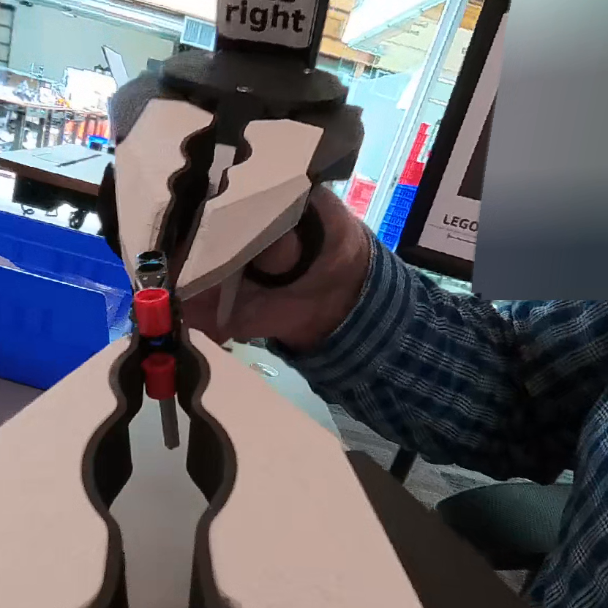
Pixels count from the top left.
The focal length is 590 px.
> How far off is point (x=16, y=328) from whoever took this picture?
447 mm
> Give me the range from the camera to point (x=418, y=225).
840 mm
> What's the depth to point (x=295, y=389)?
691 mm
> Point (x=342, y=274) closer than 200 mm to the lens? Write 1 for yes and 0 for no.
0
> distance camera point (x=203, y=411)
101 mm
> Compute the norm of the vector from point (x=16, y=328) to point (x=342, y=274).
293 mm
